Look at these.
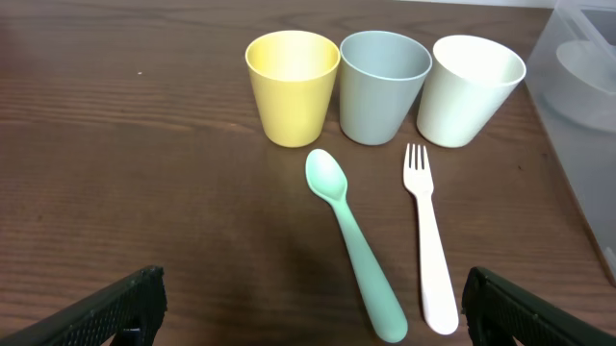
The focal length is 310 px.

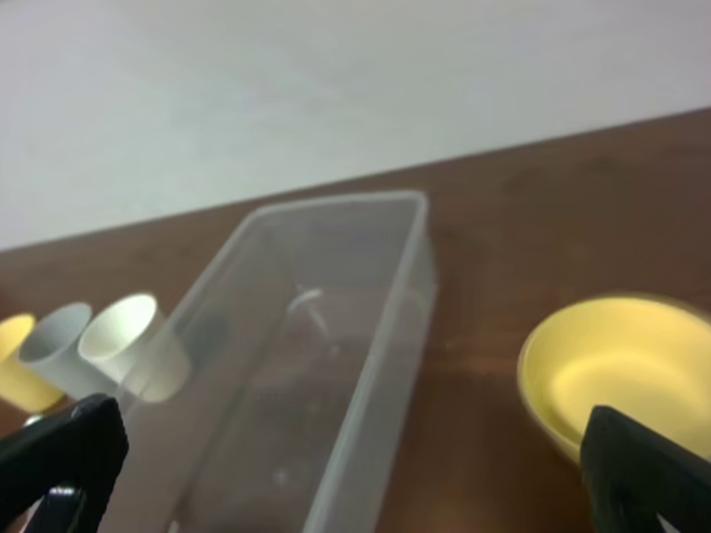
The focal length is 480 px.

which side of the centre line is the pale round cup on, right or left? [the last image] left
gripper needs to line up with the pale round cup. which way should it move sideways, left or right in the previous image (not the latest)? right
